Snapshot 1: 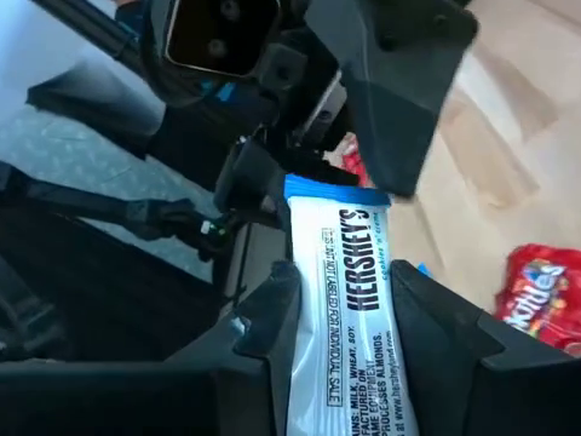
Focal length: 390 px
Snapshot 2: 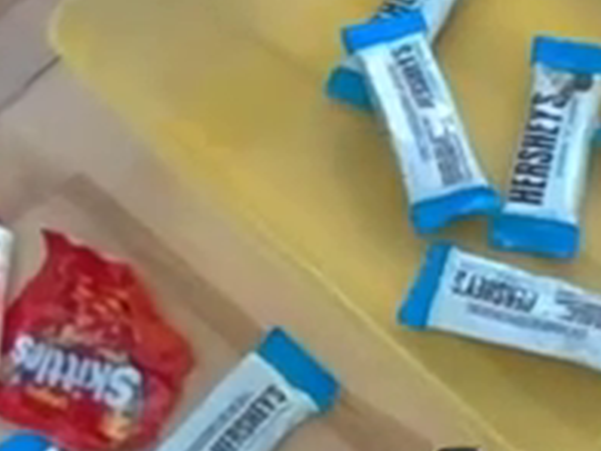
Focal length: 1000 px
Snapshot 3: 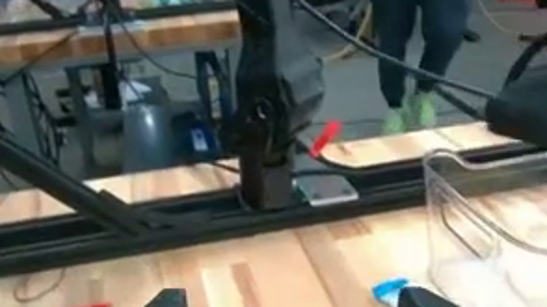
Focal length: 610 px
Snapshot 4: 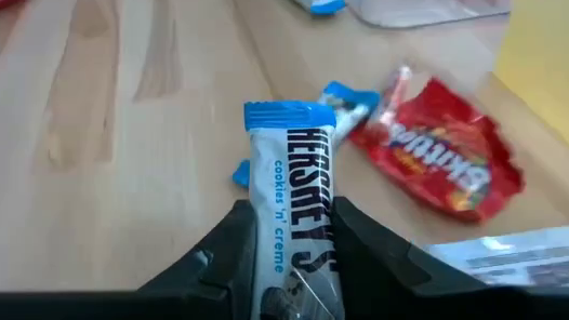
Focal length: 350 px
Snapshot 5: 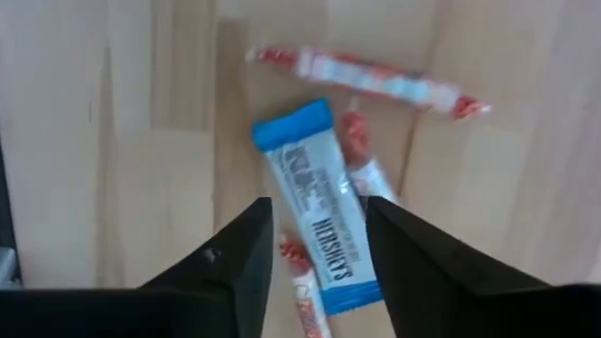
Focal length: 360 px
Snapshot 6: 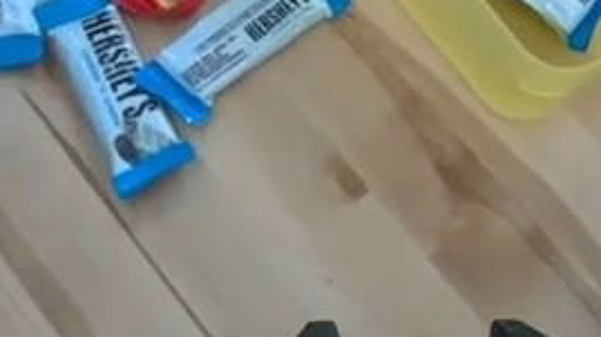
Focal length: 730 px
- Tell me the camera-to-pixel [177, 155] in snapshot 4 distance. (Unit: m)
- 0.19 m
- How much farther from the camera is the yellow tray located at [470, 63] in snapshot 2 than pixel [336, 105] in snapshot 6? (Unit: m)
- 0.11 m
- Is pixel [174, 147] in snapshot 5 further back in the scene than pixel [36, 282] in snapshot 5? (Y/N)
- N
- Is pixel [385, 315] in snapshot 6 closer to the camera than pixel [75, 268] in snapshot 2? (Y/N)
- Y
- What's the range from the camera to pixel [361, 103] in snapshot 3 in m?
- 3.23 m
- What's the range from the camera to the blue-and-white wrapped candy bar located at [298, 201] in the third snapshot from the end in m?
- 0.10 m
